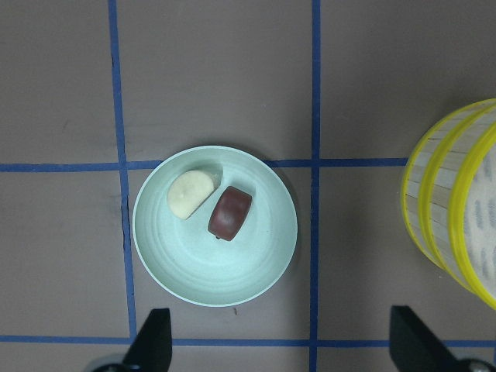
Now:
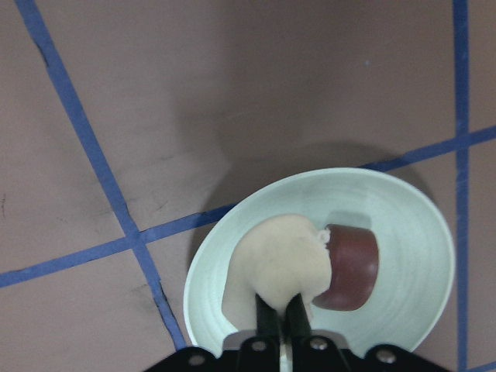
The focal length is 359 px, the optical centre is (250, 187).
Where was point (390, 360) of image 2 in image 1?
on the gripper
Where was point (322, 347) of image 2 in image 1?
on the gripper
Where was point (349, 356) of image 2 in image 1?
on the gripper
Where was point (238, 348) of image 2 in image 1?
on the gripper
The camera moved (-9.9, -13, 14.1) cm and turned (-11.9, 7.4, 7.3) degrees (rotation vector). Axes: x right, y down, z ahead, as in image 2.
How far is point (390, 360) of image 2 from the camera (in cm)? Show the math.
Same point in image 1: it moves with the camera, so can't triangulate
Depth by eye ≈ 10.2 cm
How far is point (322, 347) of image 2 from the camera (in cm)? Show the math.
Same point in image 1: it moves with the camera, so can't triangulate
Depth by eye ≈ 11.1 cm
